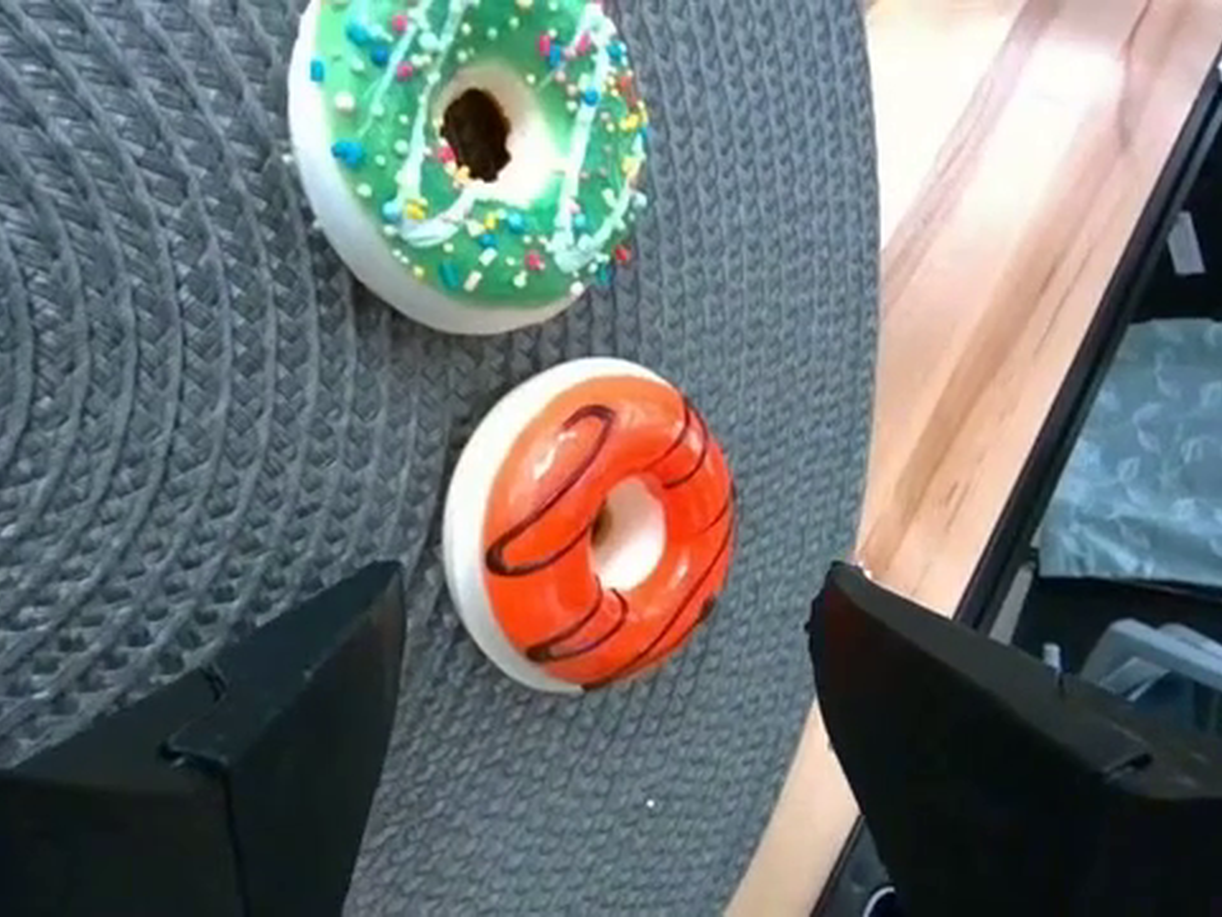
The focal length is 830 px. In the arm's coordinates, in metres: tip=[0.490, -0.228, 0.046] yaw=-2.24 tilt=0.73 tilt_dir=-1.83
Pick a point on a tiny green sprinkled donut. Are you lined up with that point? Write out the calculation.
Tiny green sprinkled donut: at (467, 154)
Going straight down, the gripper lands at: (570, 597)
Gap right in the image ≈ -0.013 m
Gap up in the image ≈ 0.061 m
Image right, in the arm's axes = (cos(yaw), sin(yaw)) = (cos(-2.24), sin(-2.24)) = (-0.620, -0.784)
Image up, in the arm's axes = (-sin(yaw), cos(yaw)) = (0.784, -0.620)
Move = gap right * image right + gap up * image up = -0.013 * (-0.620, -0.784) + 0.061 * (0.784, -0.620) = (0.056, -0.028) m
Target = tip + move = (0.490, -0.228) + (0.056, -0.028) = (0.546, -0.256) m
Length of the move = sqrt(0.056^2 + (-0.028)^2) = 0.063 m
Lined up (within 0.02 m)? 0.063 >= 0.02, so no
